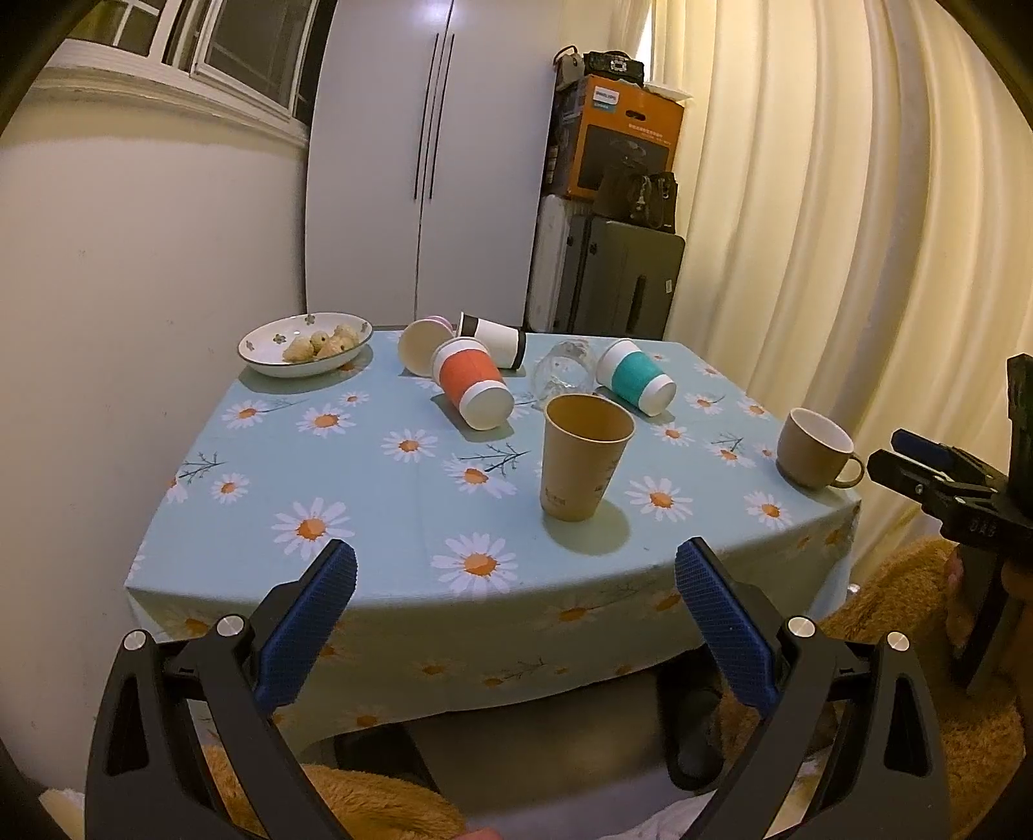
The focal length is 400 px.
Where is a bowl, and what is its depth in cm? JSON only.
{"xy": [263, 345], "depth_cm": 50.8}
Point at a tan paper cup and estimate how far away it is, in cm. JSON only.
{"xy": [579, 473], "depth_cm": 29.0}
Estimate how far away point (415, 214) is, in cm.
146.0
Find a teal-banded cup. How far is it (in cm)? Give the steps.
Pixel: (625, 369)
Edge pixels: (604, 352), (667, 405)
Span in the image = √((667 - 604)² + (405 - 352)²) = 82 px
Real span ≈ 10.7 cm
Distance from the camera = focal length × real span / span in the image = 400 × 10.7 / 82 = 52.2 cm
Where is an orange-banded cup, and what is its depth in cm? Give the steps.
Pixel: (468, 375)
Edge pixels: (449, 400), (496, 366)
Span in the image = √((496 - 449)² + (400 - 366)²) = 58 px
Real span ≈ 6.1 cm
Distance from the camera = focal length × real span / span in the image = 400 × 6.1 / 58 = 42.1 cm
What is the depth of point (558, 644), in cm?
31.8
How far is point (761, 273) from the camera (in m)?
1.02
